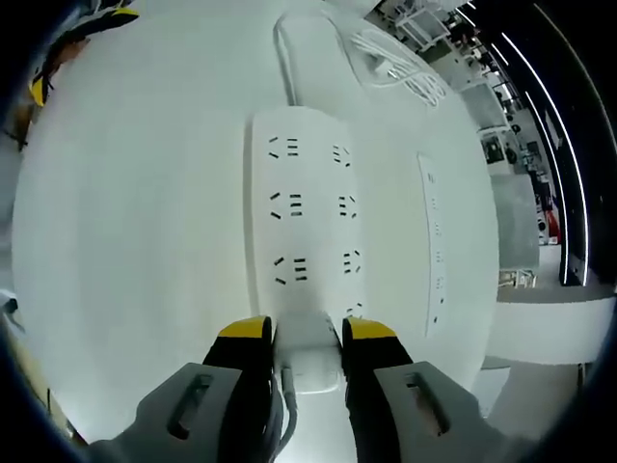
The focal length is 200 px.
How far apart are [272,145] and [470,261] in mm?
476

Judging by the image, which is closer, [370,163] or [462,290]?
[370,163]

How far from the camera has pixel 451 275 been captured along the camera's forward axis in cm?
30.0

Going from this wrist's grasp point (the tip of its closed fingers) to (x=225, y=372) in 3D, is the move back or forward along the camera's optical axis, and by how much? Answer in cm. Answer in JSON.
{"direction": "back", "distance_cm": 7.0}

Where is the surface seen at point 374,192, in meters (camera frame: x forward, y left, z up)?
(0.219, -0.075, 0.042)

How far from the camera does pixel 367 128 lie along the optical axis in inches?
8.91

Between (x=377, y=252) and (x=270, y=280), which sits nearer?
(x=270, y=280)

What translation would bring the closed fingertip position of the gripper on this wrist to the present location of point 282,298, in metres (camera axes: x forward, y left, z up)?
(0.010, 0.029, 0.006)

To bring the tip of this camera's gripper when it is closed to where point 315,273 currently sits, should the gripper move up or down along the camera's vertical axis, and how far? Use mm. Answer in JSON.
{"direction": "up", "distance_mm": 24}

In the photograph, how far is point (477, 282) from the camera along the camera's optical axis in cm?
38.4

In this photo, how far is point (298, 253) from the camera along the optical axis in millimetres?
142

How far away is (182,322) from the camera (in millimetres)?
127

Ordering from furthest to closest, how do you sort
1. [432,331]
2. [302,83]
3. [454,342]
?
[454,342] → [432,331] → [302,83]

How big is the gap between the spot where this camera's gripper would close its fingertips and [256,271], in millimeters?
60

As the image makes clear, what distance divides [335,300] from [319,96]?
21.4 centimetres

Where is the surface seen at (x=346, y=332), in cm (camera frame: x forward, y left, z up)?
(9.3, -2.0, -5.2)

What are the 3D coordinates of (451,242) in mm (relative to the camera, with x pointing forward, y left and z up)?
(304, -262, -23)

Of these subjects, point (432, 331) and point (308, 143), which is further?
point (432, 331)

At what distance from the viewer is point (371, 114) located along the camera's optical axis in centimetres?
23.4

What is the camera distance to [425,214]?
265 millimetres

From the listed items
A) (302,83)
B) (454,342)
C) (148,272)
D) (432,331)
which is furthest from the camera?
(454,342)

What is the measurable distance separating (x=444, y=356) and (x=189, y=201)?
0.51m

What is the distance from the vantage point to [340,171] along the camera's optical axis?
0.16m

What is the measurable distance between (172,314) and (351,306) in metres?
0.15

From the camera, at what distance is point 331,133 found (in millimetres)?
164

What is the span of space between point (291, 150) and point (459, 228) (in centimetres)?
36.9

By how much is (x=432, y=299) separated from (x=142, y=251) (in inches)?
14.50
